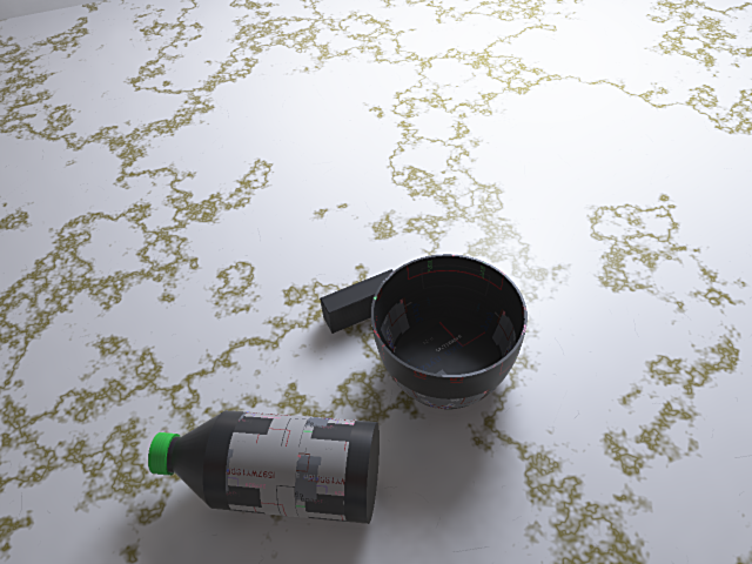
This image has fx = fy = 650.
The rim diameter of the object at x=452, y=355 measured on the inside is 11.6 cm.
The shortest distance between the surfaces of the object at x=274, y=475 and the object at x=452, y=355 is 3.8 cm.
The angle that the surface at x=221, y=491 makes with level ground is 63°.
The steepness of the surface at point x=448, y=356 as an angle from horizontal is 0°.
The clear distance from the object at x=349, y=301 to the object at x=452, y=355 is 2.0 cm.
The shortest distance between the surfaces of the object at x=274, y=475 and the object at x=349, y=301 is 10.6 cm.
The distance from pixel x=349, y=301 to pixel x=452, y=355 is 10.1 cm.
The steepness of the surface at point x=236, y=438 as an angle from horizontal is 0°.
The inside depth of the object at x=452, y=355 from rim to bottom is 6.7 cm.
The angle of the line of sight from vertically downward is 41°.
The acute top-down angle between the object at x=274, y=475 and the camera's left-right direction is 7°.
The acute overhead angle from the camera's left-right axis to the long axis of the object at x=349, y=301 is 26°.
